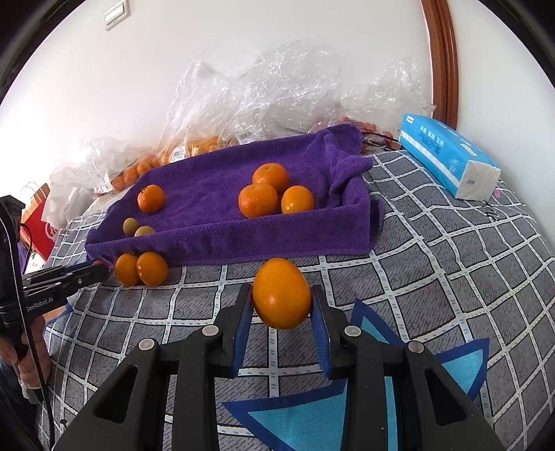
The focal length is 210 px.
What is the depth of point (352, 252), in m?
0.17
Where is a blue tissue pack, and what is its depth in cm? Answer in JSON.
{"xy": [449, 156], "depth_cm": 18.0}
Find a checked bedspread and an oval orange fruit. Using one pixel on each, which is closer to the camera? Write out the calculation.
Checked bedspread: pixel (451, 277), depth ≈ 12.5 cm
Oval orange fruit: pixel (281, 293), depth ≈ 10.2 cm
Compare the depths: 10.2 < 12.5
Answer: oval orange fruit
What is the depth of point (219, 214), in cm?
23.5
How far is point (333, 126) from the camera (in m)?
0.30
